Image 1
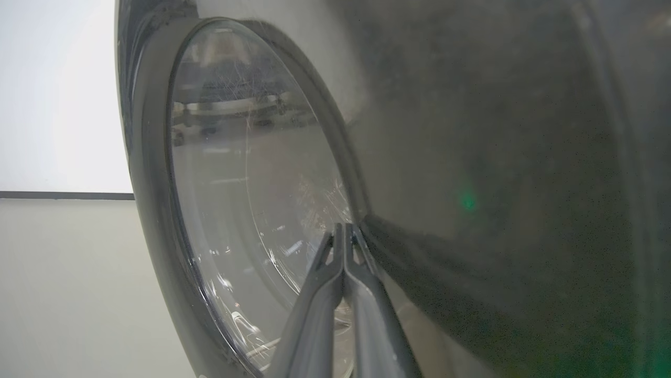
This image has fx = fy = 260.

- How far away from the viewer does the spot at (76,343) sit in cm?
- Maybe 53.5 cm.
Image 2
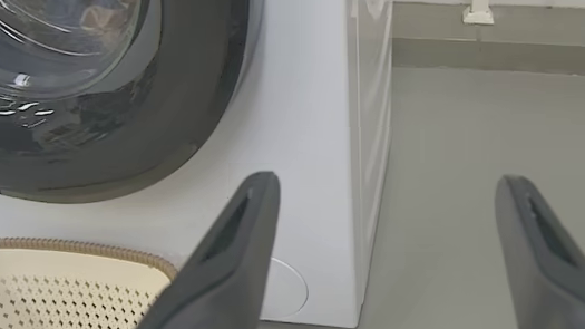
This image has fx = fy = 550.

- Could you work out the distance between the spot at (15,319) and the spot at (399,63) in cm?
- Just about 83.8 cm.
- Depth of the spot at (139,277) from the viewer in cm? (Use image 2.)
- Depth: 59.2 cm.
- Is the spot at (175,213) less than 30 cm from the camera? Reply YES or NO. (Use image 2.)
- NO
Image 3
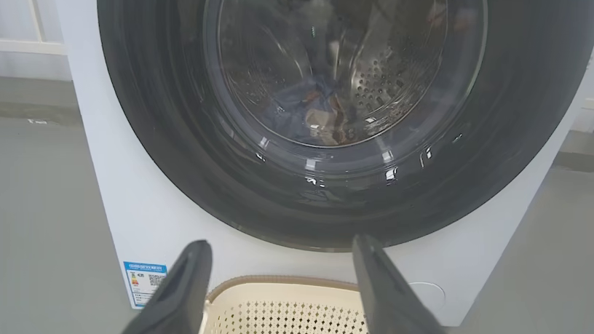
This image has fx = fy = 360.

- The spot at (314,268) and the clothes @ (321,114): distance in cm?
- Approximately 23.5 cm.
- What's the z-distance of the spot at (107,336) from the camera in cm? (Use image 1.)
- 56.4 cm from the camera.
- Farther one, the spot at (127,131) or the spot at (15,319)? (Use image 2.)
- The spot at (15,319) is farther.
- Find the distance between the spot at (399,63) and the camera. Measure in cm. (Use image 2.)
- Depth: 117.2 cm.
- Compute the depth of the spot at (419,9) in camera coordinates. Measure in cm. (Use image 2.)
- Estimated at 119.4 cm.
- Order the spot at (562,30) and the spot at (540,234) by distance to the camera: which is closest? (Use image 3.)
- The spot at (562,30) is closest.
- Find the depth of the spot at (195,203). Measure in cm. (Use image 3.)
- 43.6 cm, roughly.
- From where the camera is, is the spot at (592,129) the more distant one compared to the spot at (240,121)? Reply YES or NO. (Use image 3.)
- YES
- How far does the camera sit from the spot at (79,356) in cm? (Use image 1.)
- I'd say 51.0 cm.
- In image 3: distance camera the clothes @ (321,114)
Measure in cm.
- I'd estimate 43.7 cm.
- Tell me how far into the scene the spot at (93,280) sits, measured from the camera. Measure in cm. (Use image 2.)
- The camera is 61.6 cm from the spot at (93,280).
